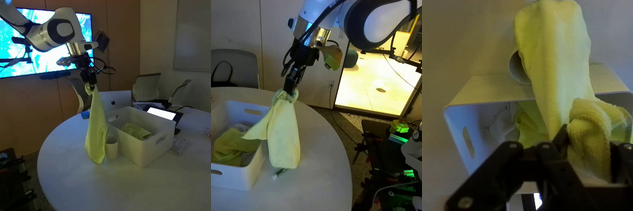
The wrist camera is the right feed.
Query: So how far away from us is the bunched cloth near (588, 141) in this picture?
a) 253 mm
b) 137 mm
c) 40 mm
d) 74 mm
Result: b
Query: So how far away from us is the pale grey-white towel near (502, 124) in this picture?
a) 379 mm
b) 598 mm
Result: b
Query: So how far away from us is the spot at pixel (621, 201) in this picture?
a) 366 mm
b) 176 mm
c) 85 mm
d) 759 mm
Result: c
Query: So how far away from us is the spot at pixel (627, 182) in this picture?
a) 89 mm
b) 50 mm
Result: a
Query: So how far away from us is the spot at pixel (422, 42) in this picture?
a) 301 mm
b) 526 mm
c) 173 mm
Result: b
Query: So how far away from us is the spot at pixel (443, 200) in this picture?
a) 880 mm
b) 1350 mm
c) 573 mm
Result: a
